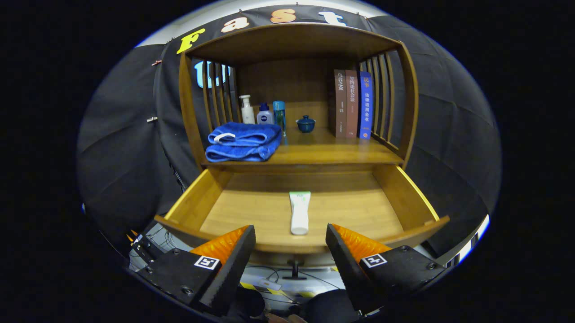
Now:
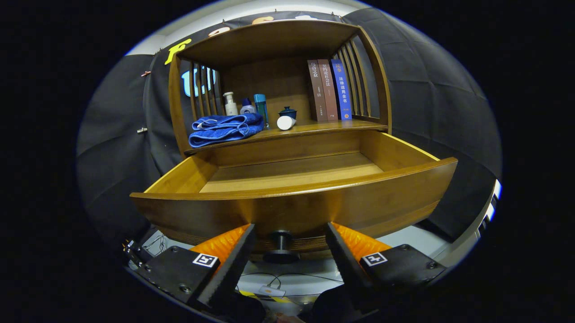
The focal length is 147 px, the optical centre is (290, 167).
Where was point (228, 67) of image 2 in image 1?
[245, 64]
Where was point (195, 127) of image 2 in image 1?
[211, 140]
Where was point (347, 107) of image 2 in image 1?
[367, 126]
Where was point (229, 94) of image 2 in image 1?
[246, 97]
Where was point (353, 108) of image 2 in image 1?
[373, 126]
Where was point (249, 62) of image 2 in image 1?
[269, 60]
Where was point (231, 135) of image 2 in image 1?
[250, 155]
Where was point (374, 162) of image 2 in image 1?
[382, 188]
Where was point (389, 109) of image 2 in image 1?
[409, 144]
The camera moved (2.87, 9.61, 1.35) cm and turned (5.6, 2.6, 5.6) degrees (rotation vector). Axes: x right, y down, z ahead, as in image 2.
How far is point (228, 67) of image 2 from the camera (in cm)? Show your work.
In image 1: (245, 64)
Lens distortion: too large to triangulate
Depth ≈ 49.7 cm
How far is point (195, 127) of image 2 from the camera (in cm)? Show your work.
In image 1: (211, 140)
Lens distortion: too large to triangulate
Depth ≈ 32.4 cm
